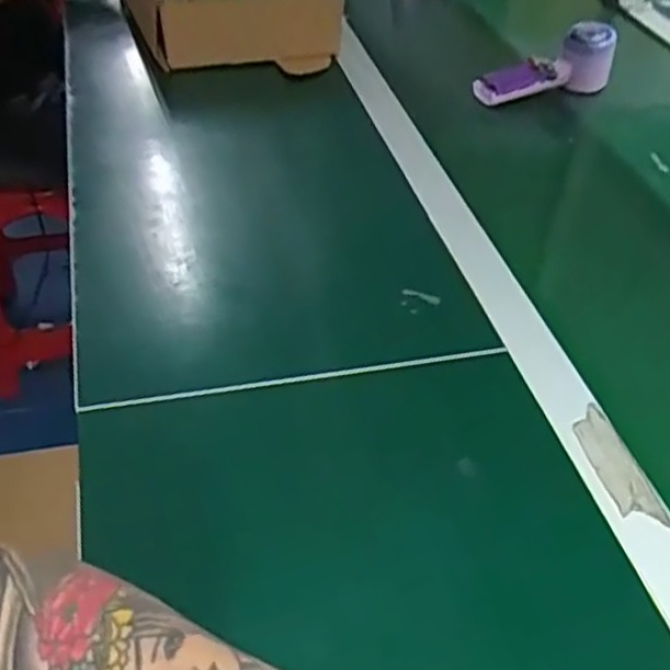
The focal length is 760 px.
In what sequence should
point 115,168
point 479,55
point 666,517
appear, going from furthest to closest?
point 479,55 → point 115,168 → point 666,517

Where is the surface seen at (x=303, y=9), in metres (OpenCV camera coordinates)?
(-0.033, -0.343, 0.863)

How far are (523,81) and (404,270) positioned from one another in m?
0.269

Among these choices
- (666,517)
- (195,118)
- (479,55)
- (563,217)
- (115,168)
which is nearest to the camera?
(666,517)

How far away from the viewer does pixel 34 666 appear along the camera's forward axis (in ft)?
0.957

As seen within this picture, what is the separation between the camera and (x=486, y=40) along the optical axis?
42.58 inches

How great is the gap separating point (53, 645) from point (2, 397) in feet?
4.077

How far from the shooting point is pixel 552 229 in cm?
127.3

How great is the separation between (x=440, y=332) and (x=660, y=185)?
27.8 centimetres

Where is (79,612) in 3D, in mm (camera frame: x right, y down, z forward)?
(-106, 115, 302)

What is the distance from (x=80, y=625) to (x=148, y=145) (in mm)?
537

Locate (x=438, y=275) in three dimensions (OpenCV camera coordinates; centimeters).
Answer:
(9.5, -5.2, 71.0)

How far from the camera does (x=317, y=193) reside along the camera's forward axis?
71.0 centimetres

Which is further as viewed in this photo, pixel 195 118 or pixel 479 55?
pixel 479 55

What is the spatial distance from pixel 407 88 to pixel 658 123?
1.402ft

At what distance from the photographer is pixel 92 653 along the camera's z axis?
0.294 meters

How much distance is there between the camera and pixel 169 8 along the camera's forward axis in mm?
788

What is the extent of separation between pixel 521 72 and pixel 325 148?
26.8cm

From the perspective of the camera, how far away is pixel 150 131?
74.5 centimetres

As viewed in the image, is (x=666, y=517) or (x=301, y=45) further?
(x=301, y=45)

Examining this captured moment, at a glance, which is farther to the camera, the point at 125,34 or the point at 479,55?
the point at 479,55

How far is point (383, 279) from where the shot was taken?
2.391 feet

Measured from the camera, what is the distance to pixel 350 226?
70.8 centimetres
